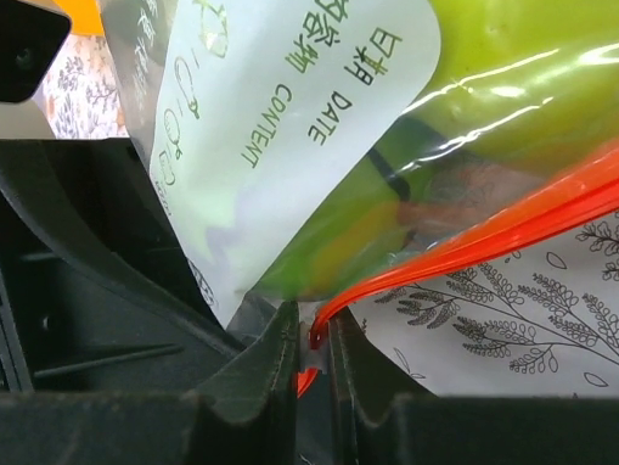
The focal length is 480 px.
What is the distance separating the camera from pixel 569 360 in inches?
5.60

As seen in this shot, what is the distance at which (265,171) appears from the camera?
0.128 metres

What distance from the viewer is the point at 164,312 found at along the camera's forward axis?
156mm

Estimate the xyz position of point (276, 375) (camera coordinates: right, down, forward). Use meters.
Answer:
(-0.006, 0.026, 0.088)

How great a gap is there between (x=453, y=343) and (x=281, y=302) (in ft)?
0.223

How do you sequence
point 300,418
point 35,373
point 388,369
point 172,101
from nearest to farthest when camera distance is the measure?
point 388,369 < point 172,101 < point 35,373 < point 300,418

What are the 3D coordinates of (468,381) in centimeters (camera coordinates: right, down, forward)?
(5.8, 5.4, 17.0)

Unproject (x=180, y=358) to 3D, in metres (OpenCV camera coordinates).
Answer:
(-0.043, 0.042, 0.159)

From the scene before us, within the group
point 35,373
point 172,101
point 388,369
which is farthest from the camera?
point 35,373

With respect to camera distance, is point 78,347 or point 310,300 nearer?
point 310,300

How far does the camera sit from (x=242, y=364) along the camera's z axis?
94 mm

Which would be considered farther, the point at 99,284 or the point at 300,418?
the point at 300,418

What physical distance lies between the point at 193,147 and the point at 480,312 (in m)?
0.110

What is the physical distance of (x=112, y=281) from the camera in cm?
15.2

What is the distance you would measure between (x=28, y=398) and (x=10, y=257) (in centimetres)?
13.9

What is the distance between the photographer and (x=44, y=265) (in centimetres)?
16.2

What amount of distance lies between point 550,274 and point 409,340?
64mm

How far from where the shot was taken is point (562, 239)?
0.142 m

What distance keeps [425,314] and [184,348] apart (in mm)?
90

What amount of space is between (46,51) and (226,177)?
109 mm

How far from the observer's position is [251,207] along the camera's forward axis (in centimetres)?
13.5

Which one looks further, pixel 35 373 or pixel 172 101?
pixel 35 373

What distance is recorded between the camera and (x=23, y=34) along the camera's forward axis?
0.175 meters
